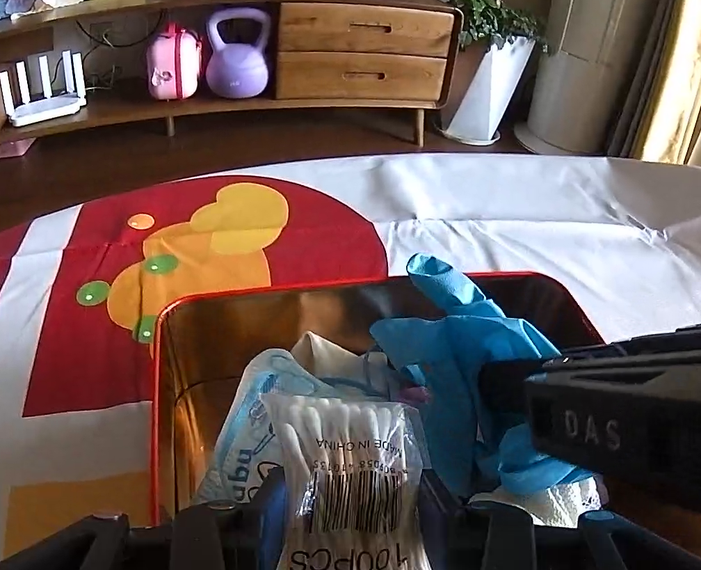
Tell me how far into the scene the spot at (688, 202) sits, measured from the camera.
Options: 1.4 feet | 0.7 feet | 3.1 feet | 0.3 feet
1.4 feet
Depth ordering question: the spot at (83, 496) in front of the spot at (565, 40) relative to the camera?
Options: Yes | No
Yes
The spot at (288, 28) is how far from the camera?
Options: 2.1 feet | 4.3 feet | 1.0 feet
4.3 feet
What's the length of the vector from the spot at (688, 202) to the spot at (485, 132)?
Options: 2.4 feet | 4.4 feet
4.4 feet
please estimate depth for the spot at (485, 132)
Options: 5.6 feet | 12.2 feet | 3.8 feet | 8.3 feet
5.6 feet
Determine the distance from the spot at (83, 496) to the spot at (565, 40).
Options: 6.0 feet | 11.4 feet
6.0 feet
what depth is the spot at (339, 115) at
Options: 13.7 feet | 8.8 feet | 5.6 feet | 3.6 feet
5.6 feet
